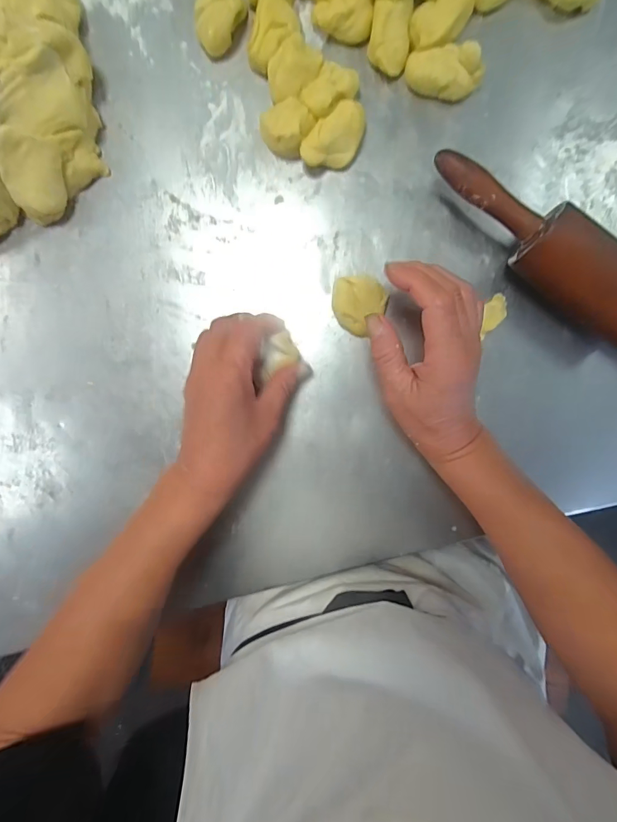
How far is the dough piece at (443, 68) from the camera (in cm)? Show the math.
Opposite edges: (403, 72), (483, 72)
True size ≈ 6.6 cm
Apparent size = 483 - 403 = 80 px
Focal length ≈ 410 px
Depth = focal length * true size / apparent size = 410 * 6.6 / 80 = 33.8 cm
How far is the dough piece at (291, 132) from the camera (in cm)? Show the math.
Opposite edges: (289, 97), (289, 160)
True size ≈ 5.3 cm
Apparent size = 160 - 97 = 63 px
Depth = focal length * true size / apparent size = 410 * 5.3 / 63 = 34.5 cm
